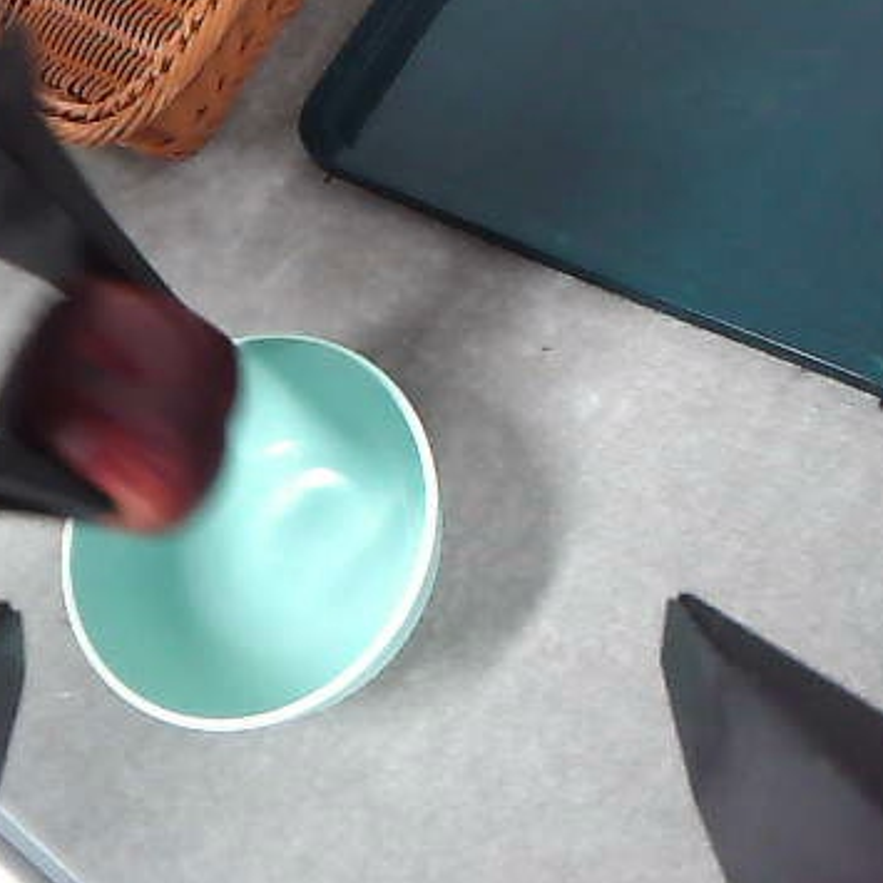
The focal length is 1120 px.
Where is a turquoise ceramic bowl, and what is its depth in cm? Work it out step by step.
Pixel: (249, 618)
Endpoints: (128, 701), (406, 402)
Apparent size = √((406 - 128)² + (701 - 402)²) = 408 px
Real size ≈ 12.6 cm
Depth = focal length · real size / apparent size = 1120 · 12.6 / 408 = 34.6 cm
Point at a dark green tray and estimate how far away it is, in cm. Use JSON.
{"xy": [824, 133], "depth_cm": 37.2}
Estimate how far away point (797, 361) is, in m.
0.345
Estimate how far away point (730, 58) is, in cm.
39.6
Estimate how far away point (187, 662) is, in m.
0.364
